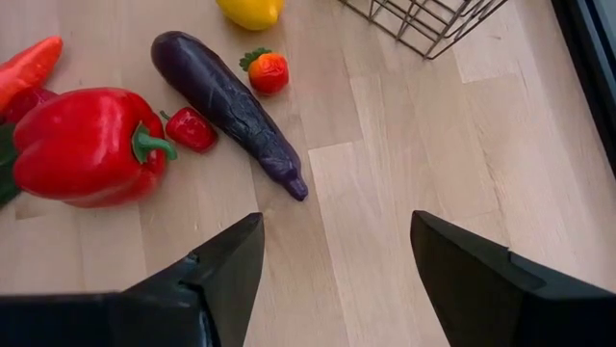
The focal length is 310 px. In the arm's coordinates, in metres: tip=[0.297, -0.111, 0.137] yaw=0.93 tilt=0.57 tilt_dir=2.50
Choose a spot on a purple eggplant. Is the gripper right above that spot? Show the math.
Purple eggplant: pixel (191, 66)
Where the gripper would land: (321, 235)
Gap right in the picture ≈ -0.096 m
Gap up in the picture ≈ 0.118 m
Picture right, in the arm's axes = (cos(yaw), sin(yaw)) = (cos(0.93), sin(0.93)) = (0.598, 0.802)
Picture up, in the arm's axes = (-sin(yaw), cos(yaw)) = (-0.802, 0.598)
Move = gap right × picture right + gap up × picture up = -0.096 × (0.598, 0.802) + 0.118 × (-0.802, 0.598) = (-0.152, -0.006) m
New position = tip + move = (0.297, -0.111) + (-0.152, -0.006) = (0.145, -0.117) m
Distance to move = √((-0.152)² + (-0.006)²) = 0.152 m
Lined up (within 0.02 m)? 0.152 ≥ 0.02, so no
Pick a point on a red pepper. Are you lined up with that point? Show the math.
Red pepper: pixel (191, 131)
Where the gripper would land: (321, 235)
Gap right in the picture ≈ -0.100 m
Gap up in the picture ≈ 0.077 m
Picture right, in the arm's axes = (cos(yaw), sin(yaw)) = (cos(0.93), sin(0.93)) = (0.598, 0.802)
Picture up, in the arm's axes = (-sin(yaw), cos(yaw)) = (-0.802, 0.598)
Move = gap right × picture right + gap up × picture up = -0.100 × (0.598, 0.802) + 0.077 × (-0.802, 0.598) = (-0.122, -0.034) m
New position = tip + move = (0.297, -0.111) + (-0.122, -0.034) = (0.175, -0.145) m
Distance to move = √((-0.122)² + (-0.034)²) = 0.127 m
Lined up (within 0.02 m)? 0.127 ≥ 0.02, so no
